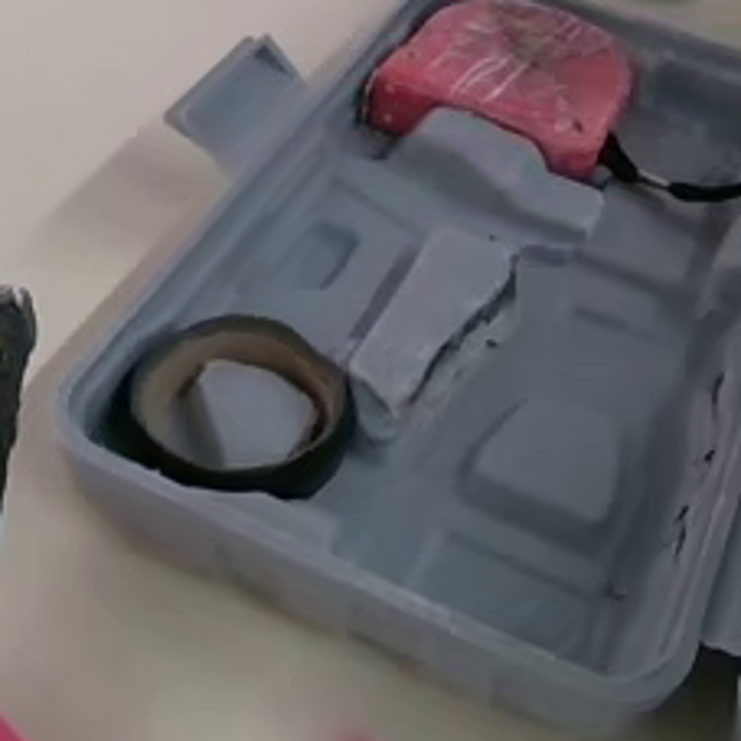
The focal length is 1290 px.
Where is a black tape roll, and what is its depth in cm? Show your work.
Pixel: (239, 337)
Opposite edges: (125, 392), (352, 416)
Apparent size = √((352 - 125)² + (416 - 392)²) = 228 px
Physical size ≈ 4.1 cm
Depth = focal length · physical size / apparent size = 1290 · 4.1 / 228 = 23.2 cm
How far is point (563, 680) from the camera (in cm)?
19.4
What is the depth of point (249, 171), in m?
0.277
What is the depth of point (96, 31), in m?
0.345
